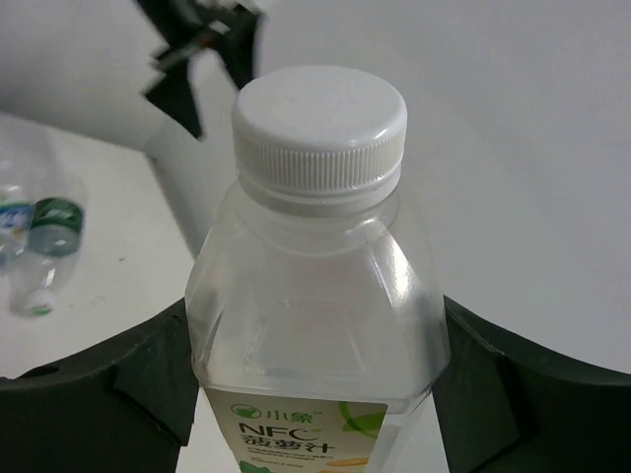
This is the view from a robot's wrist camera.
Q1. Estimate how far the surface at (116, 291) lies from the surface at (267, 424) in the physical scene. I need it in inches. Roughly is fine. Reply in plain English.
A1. Between the surface at (267, 424) and the surface at (116, 291), the distance is 22 in.

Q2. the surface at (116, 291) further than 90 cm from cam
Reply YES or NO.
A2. NO

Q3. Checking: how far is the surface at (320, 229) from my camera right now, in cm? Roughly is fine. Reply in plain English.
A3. In camera coordinates, the surface at (320, 229) has a depth of 10 cm.

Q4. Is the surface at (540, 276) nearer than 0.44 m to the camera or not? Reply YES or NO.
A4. NO

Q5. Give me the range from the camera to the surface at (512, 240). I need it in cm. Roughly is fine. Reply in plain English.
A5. The camera is separated from the surface at (512, 240) by 60 cm.

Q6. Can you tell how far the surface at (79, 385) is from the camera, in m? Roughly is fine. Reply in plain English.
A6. The estimated depth of the surface at (79, 385) from the camera is 0.07 m.

